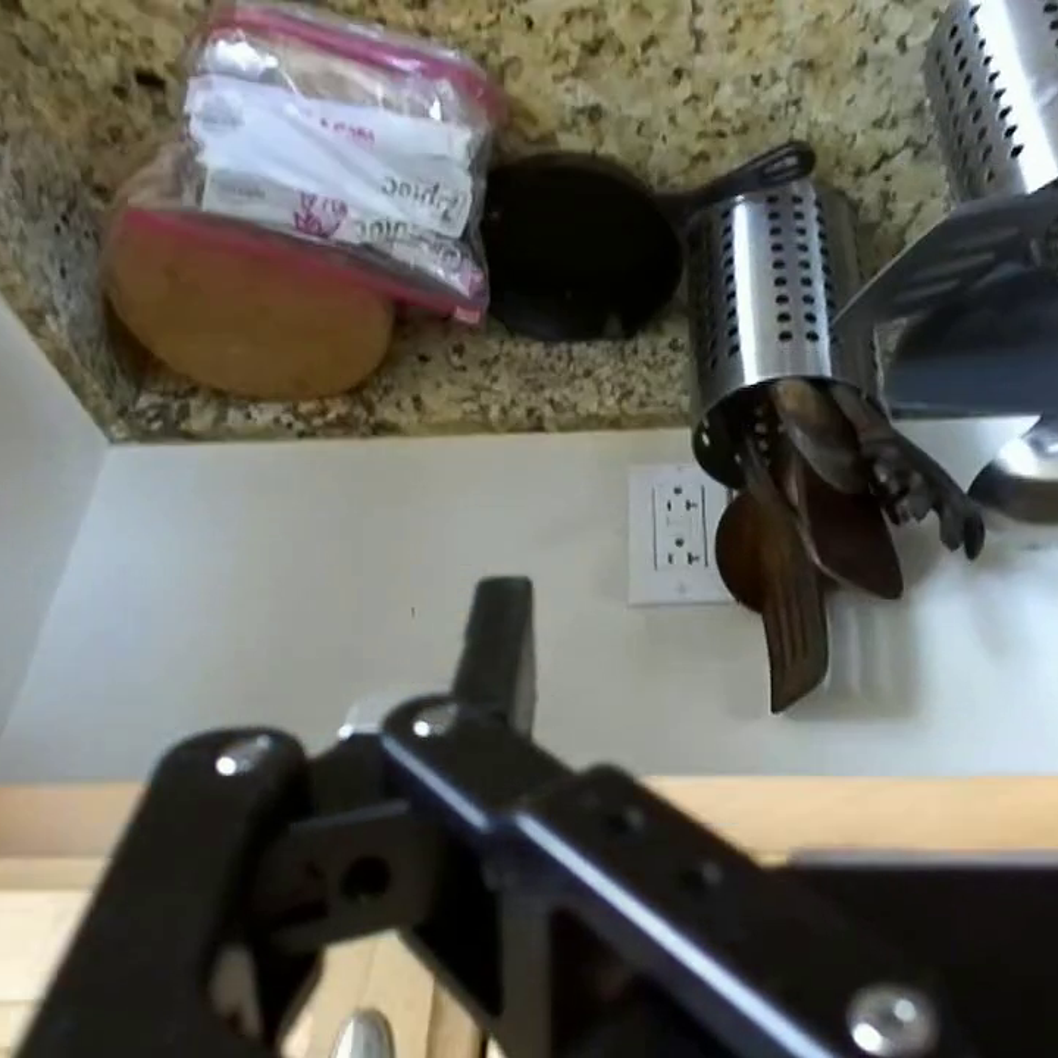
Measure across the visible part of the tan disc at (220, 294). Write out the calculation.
Physical size ≈ 18.3 cm
Edges: (110, 228), (365, 381)
Size in the image = √((365 − 110)² + (381 − 228)²) = 297 px
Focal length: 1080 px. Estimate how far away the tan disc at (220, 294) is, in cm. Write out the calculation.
Depth = focal length × physical size / size in the image = 1080 × 18.3 / 297 = 66.5 cm
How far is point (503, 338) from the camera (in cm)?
78.9
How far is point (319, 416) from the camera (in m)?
0.772
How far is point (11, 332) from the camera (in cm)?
68.2
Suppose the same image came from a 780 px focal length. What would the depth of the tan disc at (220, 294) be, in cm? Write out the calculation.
Depth = focal length × physical size / size in the image = 780 × 18.3 / 297 = 48.1 cm
